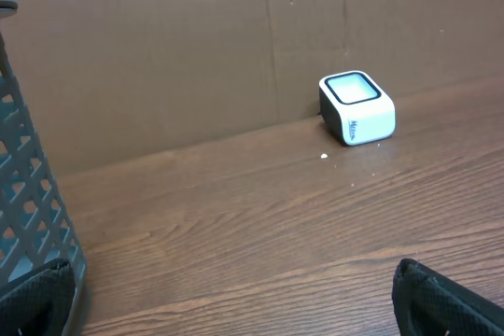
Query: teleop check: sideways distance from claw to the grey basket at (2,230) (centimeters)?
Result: left 13.9 centimeters
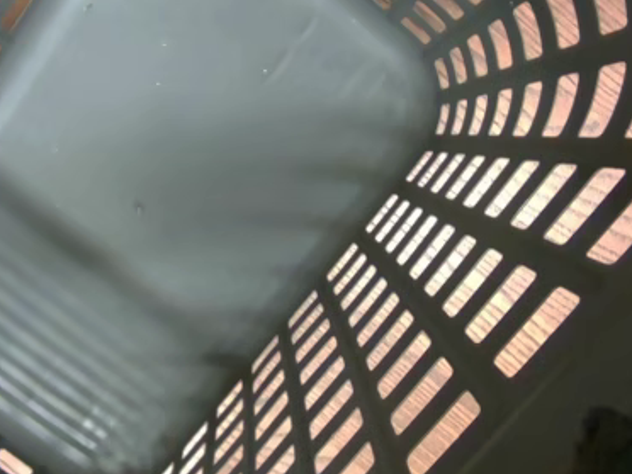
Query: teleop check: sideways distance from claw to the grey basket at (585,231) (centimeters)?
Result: right 8.5 centimeters
